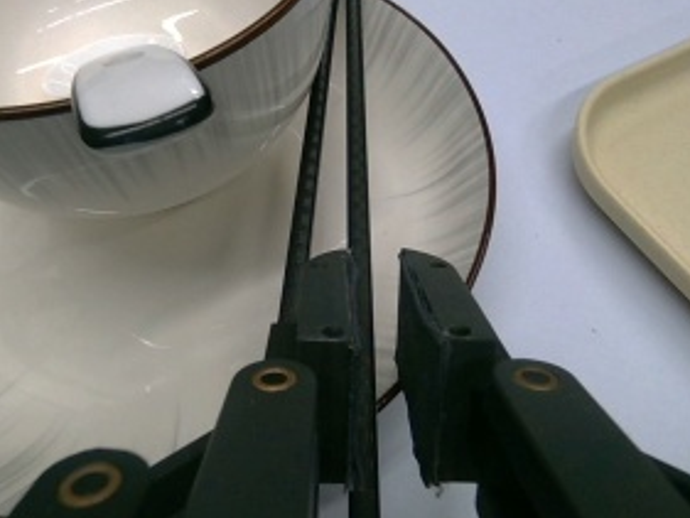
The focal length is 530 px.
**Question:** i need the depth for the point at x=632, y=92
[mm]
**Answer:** That's 179 millimetres.

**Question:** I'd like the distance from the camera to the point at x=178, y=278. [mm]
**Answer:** The point at x=178, y=278 sits about 148 millimetres away.

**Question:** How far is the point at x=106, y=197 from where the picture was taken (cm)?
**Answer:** Estimated at 11.3 centimetres.

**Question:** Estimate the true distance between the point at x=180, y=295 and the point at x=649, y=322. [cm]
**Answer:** Straight line: 12.8 centimetres.

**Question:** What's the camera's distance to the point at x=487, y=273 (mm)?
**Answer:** About 154 millimetres from the camera.

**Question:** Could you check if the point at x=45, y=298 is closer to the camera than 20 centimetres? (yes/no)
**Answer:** yes

